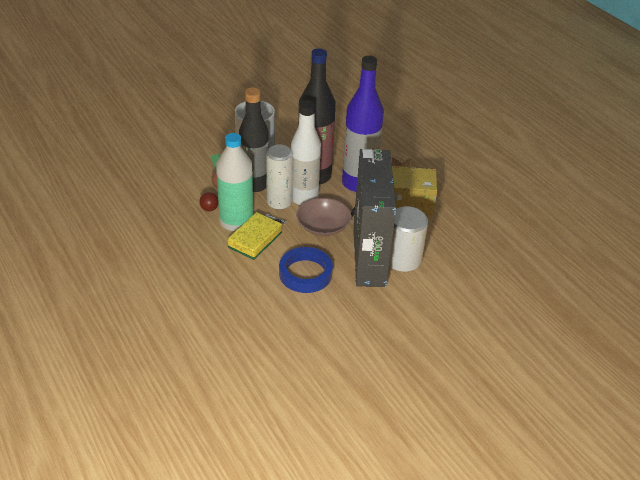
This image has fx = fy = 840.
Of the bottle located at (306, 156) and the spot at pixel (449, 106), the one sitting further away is the spot at pixel (449, 106).
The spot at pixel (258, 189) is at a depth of 1.80 metres.
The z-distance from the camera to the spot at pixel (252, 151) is 1.73 metres.
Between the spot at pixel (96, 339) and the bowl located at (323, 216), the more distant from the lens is the bowl located at (323, 216).
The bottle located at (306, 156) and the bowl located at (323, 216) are 0.14 metres apart.
